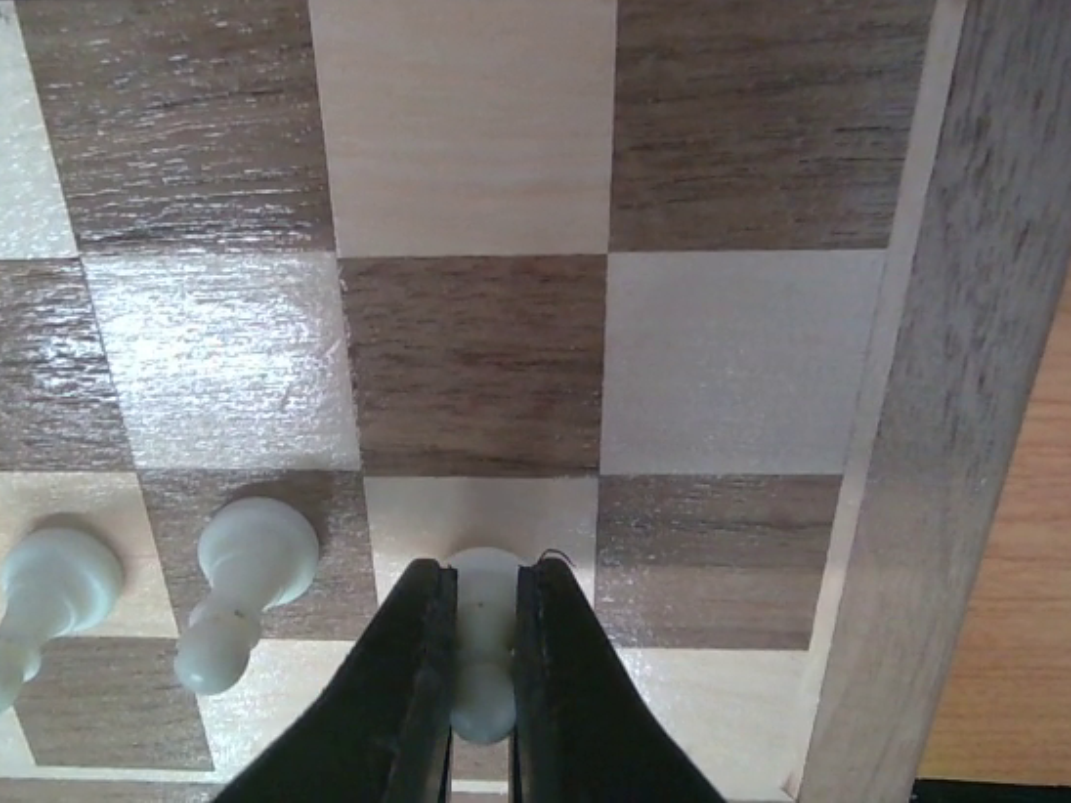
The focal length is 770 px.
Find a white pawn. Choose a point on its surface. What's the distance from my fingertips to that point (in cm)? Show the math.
Where the fingertips would meet: at (492, 604), depth ≈ 9.5 cm
White pawn: at (258, 548), depth ≈ 9.7 cm
Forward = object depth - fingertip depth = 9.7 - 9.5 = 0.2 cm
Right of the fingertips ≈ -3.0 cm
Down from the fingertips ≈ -0.6 cm
Straight-line distance = √(forward² + right² + down²) = √(0.2² + (-3.0)² + (-0.6)²) = 3.1 cm
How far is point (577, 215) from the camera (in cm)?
8.4
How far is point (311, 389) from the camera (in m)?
0.10
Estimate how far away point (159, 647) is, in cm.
11.5
